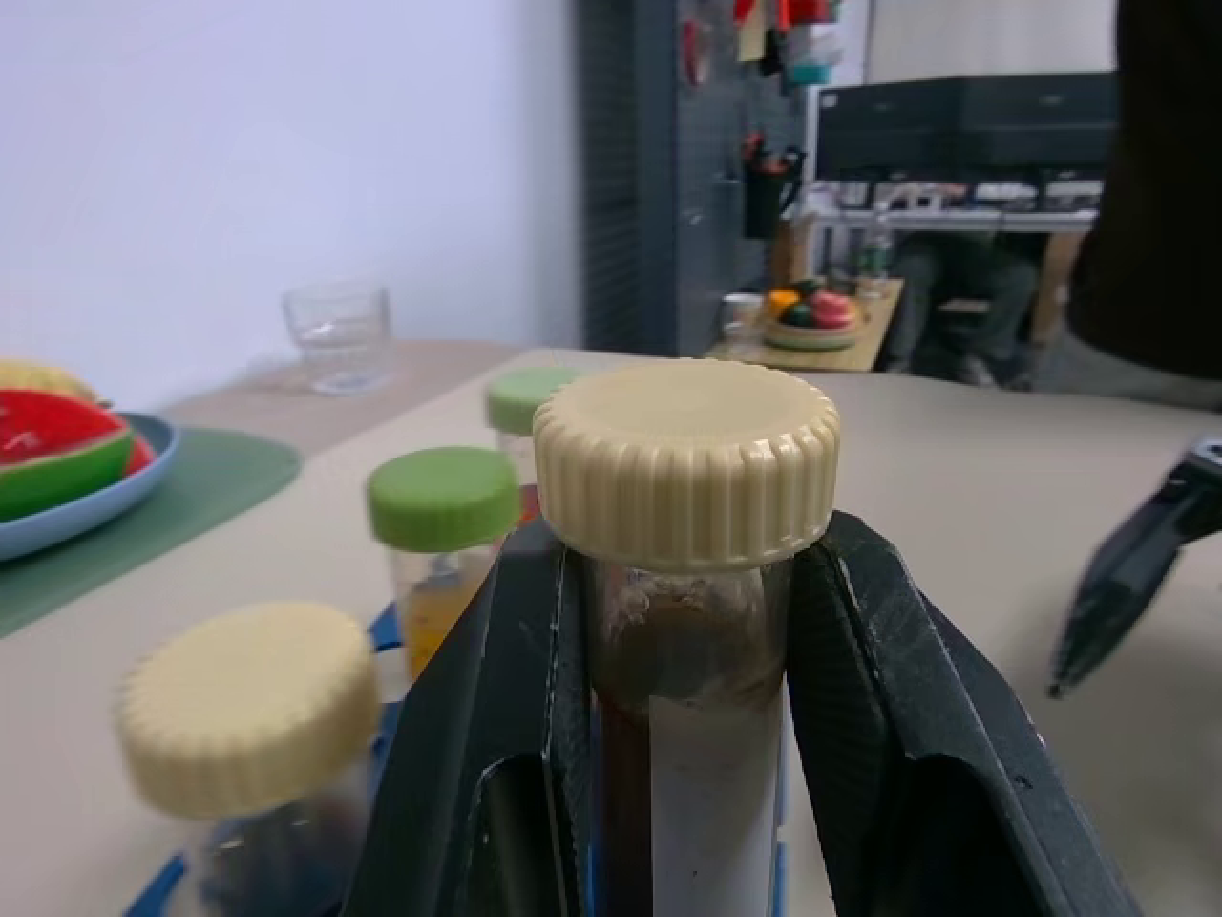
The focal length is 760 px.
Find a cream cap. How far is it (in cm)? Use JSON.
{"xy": [680, 467], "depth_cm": 6.7}
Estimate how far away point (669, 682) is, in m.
0.080
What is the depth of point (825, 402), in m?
0.078
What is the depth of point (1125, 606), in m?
0.174
